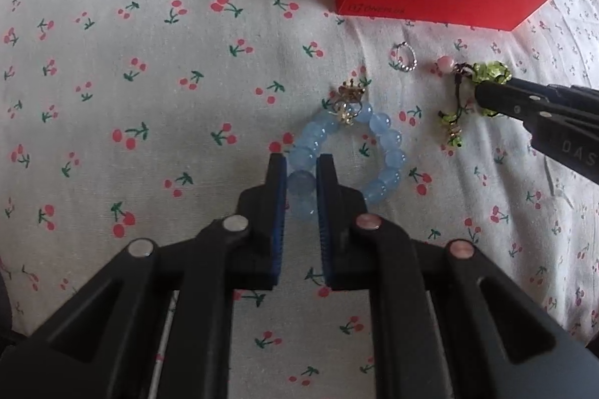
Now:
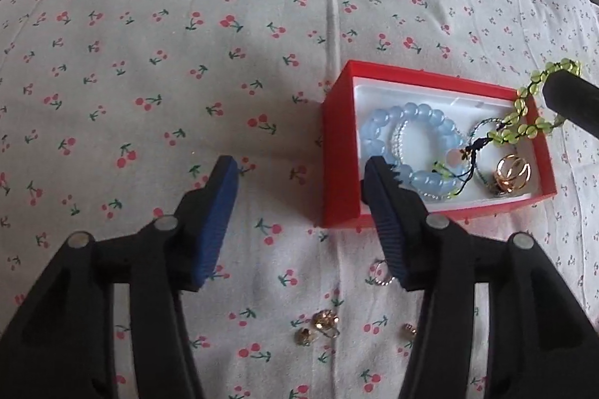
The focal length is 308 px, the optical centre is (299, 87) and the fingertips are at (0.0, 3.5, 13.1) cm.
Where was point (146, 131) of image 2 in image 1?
out of view
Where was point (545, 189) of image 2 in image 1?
out of view
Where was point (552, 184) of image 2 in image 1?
out of view
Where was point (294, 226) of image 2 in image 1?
[310, 7]
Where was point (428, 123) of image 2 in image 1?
out of view
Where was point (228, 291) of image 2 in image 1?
[252, 66]
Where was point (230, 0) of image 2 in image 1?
out of view
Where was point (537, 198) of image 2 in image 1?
out of view
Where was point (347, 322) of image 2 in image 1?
[380, 106]
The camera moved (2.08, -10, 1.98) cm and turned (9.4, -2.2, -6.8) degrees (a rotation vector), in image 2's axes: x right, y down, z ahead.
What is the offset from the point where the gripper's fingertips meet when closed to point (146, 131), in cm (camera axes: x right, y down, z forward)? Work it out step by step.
Match in image 1: out of view, so can't triangulate
Estimated depth ~ 17.6 cm
Right of the camera ~ -9.6 cm
Down from the camera ~ 2.8 cm
From the fingertips = (right, down, depth) - fingertips = (-9.6, 2.8, 17.6) - (0.0, 3.5, 13.1) = (-9.6, -0.7, 4.5) cm
Is that point where the fingertips would close? no
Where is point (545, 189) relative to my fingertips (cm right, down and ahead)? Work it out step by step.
Match in image 1: out of view, so can't triangulate
Estimated depth ~ 17.2 cm
Right of the camera ~ 19.2 cm
Down from the camera ~ 8.0 cm
From the fingertips = (right, down, depth) - fingertips = (19.2, 8.0, 17.2) - (0.0, 3.5, 13.1) = (19.2, 4.5, 4.1) cm
Is that point where the fingertips would close? no
